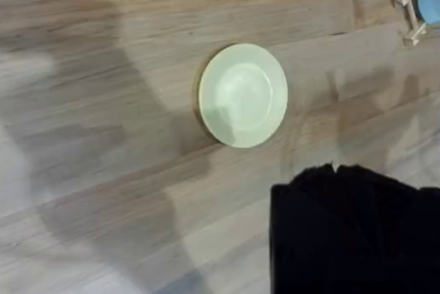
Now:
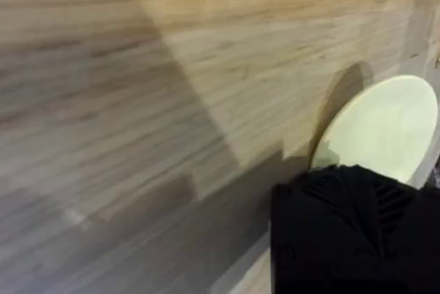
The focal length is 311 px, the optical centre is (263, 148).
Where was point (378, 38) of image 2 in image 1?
[259, 21]
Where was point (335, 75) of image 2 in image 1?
[210, 44]
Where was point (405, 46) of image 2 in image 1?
[312, 26]
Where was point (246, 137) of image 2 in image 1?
[134, 71]
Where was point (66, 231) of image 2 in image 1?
[44, 91]
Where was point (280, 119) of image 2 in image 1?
[160, 65]
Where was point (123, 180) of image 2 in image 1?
[65, 77]
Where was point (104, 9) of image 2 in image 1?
[48, 18]
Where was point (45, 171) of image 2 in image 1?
[34, 67]
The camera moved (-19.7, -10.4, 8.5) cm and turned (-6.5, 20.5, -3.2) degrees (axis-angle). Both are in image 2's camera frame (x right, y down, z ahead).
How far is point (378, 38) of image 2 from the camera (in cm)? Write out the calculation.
In image 1: (259, 21)
Lens distortion: small
Corrected for the turn = (259, 21) rotated by (6.5, -20.5, 3.2) degrees = (148, -37)
Disparity in x = 148 - 378 = -230 px
Pixels from centre = 148 - 263 = -115 px
Depth = (focal length * move right - pixels from centre * move ahead) / disparity = (311 * (-19.7) - (-115) * 8.5) / (-230) = (-6126.7 - (-977.5)) / (-230) = -5149.2 / (-230) = 22.4 cm
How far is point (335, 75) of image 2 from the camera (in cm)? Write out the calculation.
In image 1: (210, 44)
Lens distortion: small
Corrected for the turn = (210, 44) rotated by (6.5, -20.5, 3.2) degrees = (84, -22)
Disparity in x = 84 - 335 = -251 px
Pixels from centre = 84 - 263 = -179 px
Depth = (focal length * move right - pixels from centre * move ahead) / disparity = (311 * (-19.7) - (-179) * 8.5) / (-251) = (-6126.7 - (-1521.5)) / (-251) = -4605.2 / (-251) = 18.3 cm
